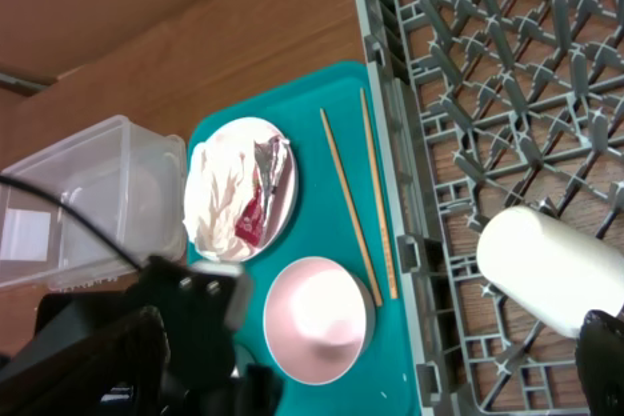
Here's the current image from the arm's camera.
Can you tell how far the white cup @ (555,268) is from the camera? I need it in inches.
11 in from the camera.
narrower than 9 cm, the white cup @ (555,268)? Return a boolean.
True
